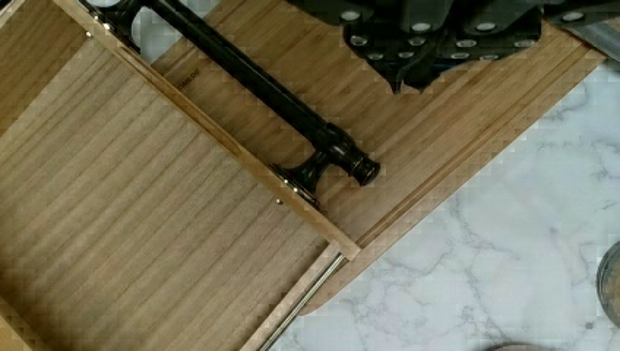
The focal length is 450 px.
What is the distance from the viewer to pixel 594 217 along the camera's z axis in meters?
0.409

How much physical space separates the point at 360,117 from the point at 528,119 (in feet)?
0.500

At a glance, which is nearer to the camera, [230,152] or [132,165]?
[230,152]

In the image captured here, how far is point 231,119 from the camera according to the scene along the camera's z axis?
45.0 centimetres

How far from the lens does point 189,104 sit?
37.1 centimetres

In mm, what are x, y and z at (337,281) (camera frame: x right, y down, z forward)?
(18, 102, 414)

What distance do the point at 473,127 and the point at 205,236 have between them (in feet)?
0.895

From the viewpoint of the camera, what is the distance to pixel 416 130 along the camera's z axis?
42.6 centimetres

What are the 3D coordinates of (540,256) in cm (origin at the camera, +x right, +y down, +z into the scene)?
(20.3, 7.8, 41.2)

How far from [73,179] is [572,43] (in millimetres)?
500

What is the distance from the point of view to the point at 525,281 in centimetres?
41.1

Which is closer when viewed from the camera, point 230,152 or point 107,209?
point 230,152

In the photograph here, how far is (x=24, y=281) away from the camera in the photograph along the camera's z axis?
17.97 inches

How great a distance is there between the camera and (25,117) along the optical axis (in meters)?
0.479

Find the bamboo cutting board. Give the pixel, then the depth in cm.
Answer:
(468, 110), 42.2 cm

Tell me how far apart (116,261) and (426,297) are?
0.302 m

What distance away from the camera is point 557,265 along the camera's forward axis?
409 millimetres

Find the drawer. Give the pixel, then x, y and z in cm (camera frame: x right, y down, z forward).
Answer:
(146, 225), at (-16.7, 5.4, 44.5)
